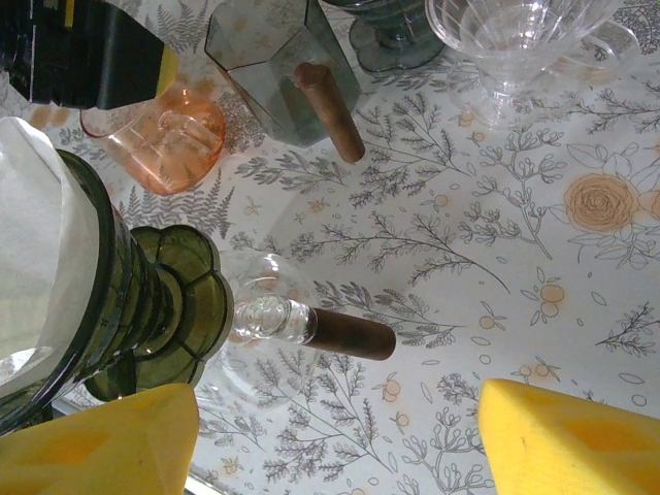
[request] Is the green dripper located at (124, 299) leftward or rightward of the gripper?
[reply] Left!
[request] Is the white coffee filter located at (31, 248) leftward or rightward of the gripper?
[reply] Left!
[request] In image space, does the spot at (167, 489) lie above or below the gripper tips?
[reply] In the picture, the spot at (167, 489) is below the gripper tips.
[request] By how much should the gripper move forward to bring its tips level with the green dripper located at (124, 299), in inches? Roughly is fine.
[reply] Close to 2 in.
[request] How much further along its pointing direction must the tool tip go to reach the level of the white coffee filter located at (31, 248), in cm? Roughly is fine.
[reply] About 8 cm along the axis.
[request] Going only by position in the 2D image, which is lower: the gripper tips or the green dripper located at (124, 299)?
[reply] In the 2D image, the gripper tips appear lower than the green dripper located at (124, 299).
